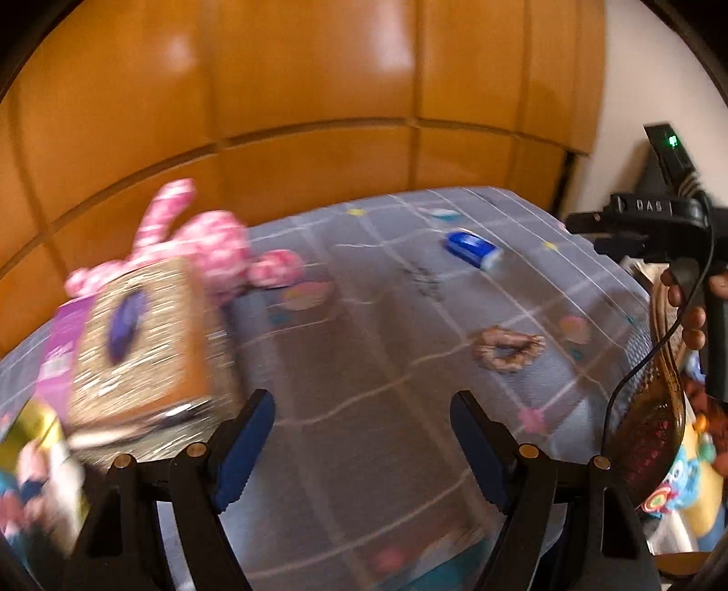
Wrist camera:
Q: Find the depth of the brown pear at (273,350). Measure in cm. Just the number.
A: brown pear not found
Q: Is a grey checked tablecloth in the frame?
A: yes
Q: dist the brown scrunchie at (508,349) to the spot at (151,164) (cm)? Just the number.
A: 57.5
Q: Locate the glittery gold box with one point.
A: (150,346)
Q: Where in the image do you see the blue tissue pack, and how far from the camera (in cm)?
A: (473,248), 36.9 cm
Q: What's the z-distance of the spot at (156,204) from the camera (cm)? Just the number.
A: 23.7
Q: How far into the scene is the spot at (190,349), counting from the camera (cm)? Just the number.
A: 14.4
